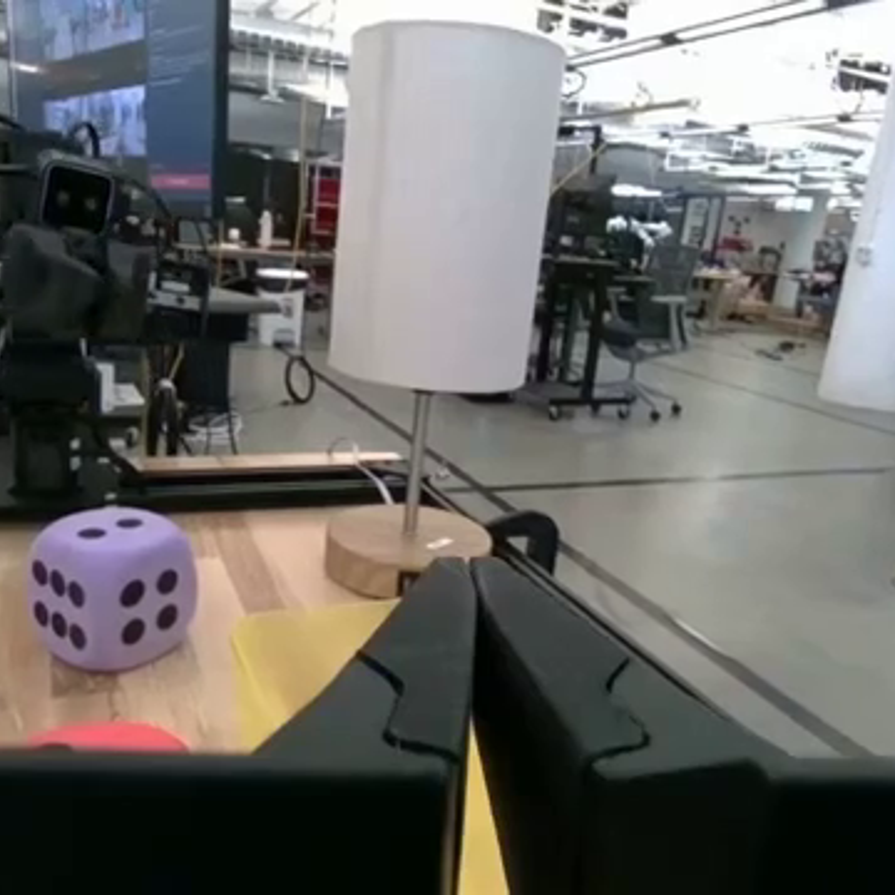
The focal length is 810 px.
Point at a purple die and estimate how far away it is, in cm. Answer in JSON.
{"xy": [110, 575], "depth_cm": 48.4}
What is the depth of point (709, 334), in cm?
654.2
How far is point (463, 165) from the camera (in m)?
0.534
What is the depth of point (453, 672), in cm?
7.2
